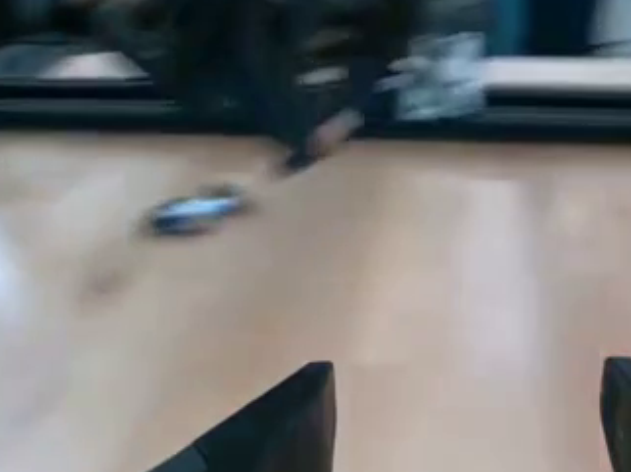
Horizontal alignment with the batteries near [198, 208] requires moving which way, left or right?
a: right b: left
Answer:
b
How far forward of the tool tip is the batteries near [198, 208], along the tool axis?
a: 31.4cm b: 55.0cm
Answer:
a
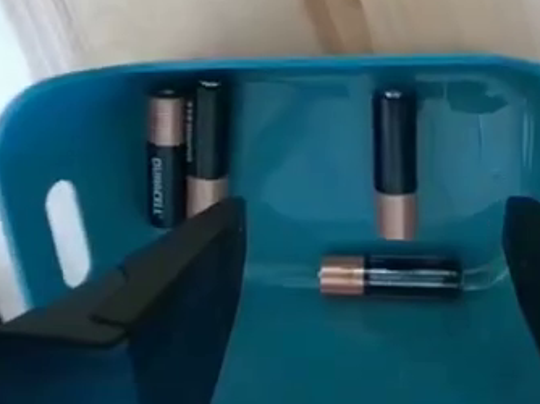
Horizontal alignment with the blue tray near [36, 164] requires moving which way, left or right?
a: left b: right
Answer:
a
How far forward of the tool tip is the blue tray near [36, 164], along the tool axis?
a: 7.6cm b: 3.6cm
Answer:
b
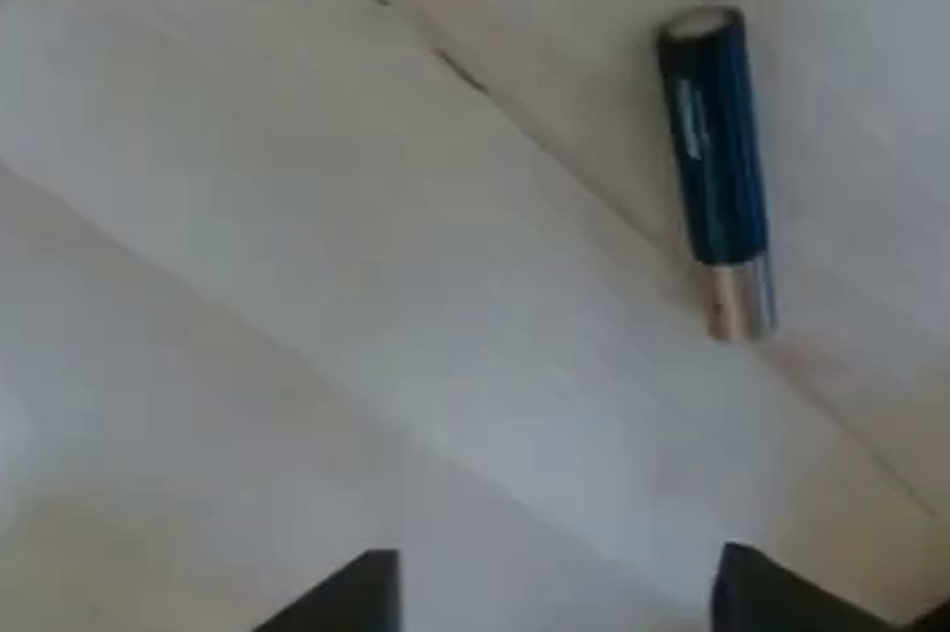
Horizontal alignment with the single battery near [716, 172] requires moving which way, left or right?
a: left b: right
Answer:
b
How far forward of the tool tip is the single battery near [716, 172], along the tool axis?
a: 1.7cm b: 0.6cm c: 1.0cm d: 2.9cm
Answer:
d
